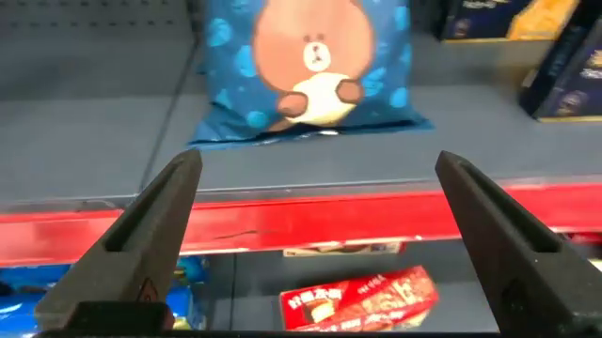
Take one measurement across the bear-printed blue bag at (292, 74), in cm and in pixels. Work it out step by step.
Actual size ≈ 16.9 cm
Opposite edges: (206, 74), (408, 74)
Size in pixels = 408 − 206 = 202 px
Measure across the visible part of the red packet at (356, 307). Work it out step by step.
Actual size ≈ 25.9 cm
Opposite edges: (284, 321), (437, 292)
Size in pixels = √((437 − 284)² + (321 − 292)²) = 156 px
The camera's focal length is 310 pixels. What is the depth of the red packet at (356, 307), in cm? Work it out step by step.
Depth = focal length × actual size / size in pixels = 310 × 25.9 / 156 = 51.5 cm
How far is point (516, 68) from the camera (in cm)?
38.7
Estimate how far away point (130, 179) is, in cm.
23.8
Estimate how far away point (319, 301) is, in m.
0.50
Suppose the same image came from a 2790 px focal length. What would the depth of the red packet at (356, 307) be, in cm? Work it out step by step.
Depth = focal length × actual size / size in pixels = 2790 × 25.9 / 156 = 463.2 cm
